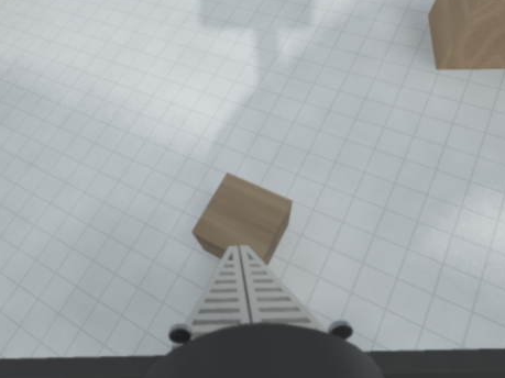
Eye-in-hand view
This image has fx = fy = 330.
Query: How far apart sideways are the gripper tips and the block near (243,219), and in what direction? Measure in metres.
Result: Right: 0.003 metres.
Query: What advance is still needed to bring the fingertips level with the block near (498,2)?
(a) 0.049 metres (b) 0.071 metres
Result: (b)
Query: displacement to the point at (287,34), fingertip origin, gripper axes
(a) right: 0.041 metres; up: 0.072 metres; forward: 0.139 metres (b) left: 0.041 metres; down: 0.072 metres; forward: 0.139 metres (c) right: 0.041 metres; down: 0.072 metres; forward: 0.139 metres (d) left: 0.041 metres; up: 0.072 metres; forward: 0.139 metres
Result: (a)
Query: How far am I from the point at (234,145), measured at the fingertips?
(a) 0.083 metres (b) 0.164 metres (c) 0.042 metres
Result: (a)
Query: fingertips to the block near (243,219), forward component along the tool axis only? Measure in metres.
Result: 0.018 metres.
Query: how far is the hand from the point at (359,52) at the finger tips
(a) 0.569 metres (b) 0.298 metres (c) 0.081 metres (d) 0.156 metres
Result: (d)
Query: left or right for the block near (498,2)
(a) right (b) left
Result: (a)
